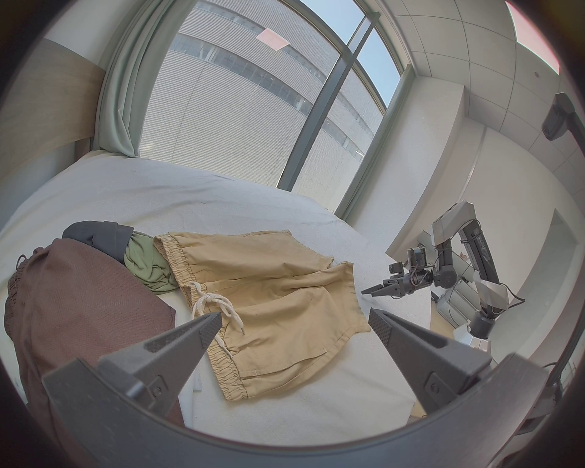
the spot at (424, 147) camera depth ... 1441 mm
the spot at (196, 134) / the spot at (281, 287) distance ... 1200 mm
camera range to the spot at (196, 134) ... 905 mm
